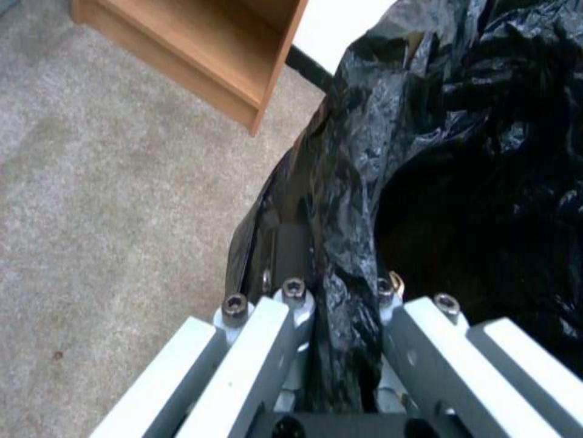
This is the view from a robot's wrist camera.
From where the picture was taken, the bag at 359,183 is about 0.095 meters away.
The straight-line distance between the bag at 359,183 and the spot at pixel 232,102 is 0.595 meters.
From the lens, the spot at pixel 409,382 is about 0.083 meters away.
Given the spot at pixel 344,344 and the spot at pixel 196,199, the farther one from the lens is the spot at pixel 196,199.
